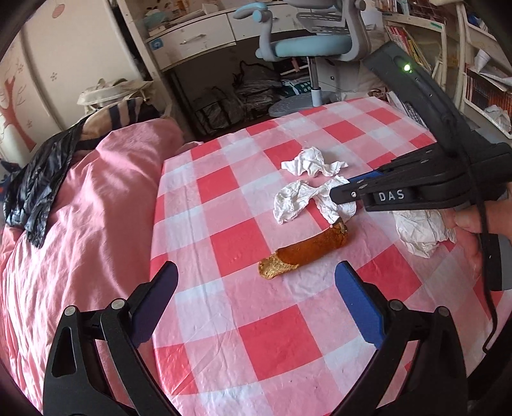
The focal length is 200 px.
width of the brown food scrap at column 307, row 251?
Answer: 2.3 centimeters
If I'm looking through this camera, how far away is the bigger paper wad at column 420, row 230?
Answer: 16.1 centimeters
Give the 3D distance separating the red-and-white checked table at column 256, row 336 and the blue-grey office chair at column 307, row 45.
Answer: 79.9 centimeters
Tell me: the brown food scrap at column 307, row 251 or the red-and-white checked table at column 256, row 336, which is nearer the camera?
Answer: The red-and-white checked table
